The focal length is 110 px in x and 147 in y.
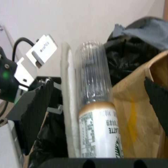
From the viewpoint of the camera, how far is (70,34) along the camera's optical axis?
73.9 centimetres

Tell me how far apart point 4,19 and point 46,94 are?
1.038 metres

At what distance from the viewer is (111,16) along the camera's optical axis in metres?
0.603

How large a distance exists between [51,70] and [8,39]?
1.292ft

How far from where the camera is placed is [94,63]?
14.7 cm

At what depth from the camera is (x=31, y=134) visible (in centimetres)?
8.2

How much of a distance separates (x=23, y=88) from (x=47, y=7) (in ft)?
2.186

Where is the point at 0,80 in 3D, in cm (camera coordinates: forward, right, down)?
(16.5, -11.6, -0.3)

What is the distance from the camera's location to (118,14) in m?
0.585

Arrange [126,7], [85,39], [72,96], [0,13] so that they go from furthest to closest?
1. [0,13]
2. [85,39]
3. [126,7]
4. [72,96]

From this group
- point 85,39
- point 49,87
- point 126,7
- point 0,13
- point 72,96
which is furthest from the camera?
point 0,13

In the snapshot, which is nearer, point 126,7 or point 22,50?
point 126,7

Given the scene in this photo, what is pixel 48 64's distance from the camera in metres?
0.914

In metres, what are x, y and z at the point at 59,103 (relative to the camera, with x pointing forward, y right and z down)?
(0.204, -0.042, 0.026)

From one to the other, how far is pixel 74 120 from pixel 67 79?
38 mm

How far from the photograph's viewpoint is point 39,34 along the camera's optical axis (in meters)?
0.827

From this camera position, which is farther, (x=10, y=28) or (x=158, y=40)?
(x=10, y=28)

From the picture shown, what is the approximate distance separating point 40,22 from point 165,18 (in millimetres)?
726

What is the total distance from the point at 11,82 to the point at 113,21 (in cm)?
57.1

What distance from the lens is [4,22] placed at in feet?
2.988

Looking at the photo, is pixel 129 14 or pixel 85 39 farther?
pixel 85 39

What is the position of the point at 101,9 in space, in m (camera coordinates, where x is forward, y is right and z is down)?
(0.607, 0.092, -0.300)

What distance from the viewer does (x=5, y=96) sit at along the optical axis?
174 mm
